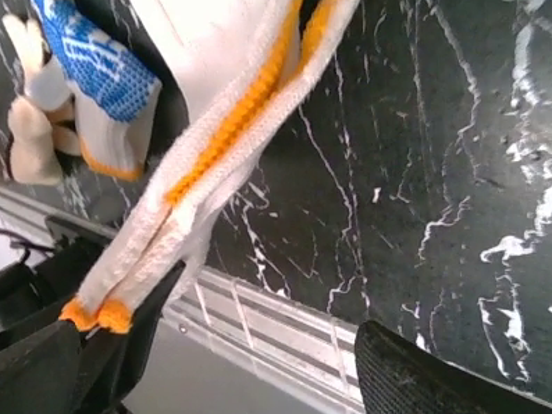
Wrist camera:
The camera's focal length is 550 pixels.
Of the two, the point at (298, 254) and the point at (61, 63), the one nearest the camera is the point at (298, 254).
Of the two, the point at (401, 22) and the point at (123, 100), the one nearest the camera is the point at (401, 22).
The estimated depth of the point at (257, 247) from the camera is thirty-five centimetres.
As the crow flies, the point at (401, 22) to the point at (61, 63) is twenty-five centimetres.
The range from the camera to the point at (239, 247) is thirty-six centimetres.
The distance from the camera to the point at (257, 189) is thirty-two centimetres.
